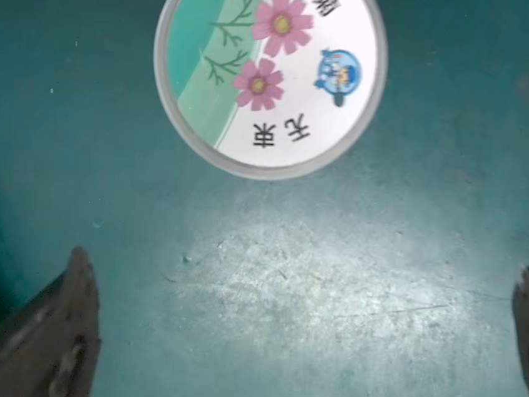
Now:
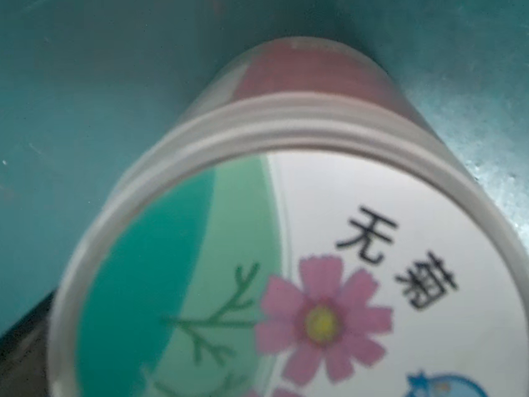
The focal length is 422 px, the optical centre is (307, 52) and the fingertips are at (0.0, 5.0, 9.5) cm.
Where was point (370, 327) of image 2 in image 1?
[303, 26]
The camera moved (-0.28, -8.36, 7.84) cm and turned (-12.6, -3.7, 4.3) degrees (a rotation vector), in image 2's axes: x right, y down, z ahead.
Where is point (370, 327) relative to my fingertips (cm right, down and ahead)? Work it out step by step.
Same point in image 1: (303, 26)
Lens distortion: small
With the camera's turn undone = (303, 26) rotated by (12.6, 3.7, -4.3) degrees = (325, -71)
Parallax in y = -71 - 327 = -398 px
Pixels from centre = -71 - 52 = -123 px
Depth = (focal length * move down - pixels from centre * move ahead) / parallax = (422 * (-8.36) - (-123) * 7.84) / (-398) = (-3527.92 - (-964.32)) / (-398) = -2563.6 / (-398) = 6.4 cm
Right of the camera ~ 1.0 cm
Down from the camera ~ 4.0 cm
Offset = (right, down, depth) - fingertips = (1.0, 4.0, 6.4) - (0.0, 5.0, 9.5) = (1.0, -1.0, -3.1) cm
Between the fingers? no
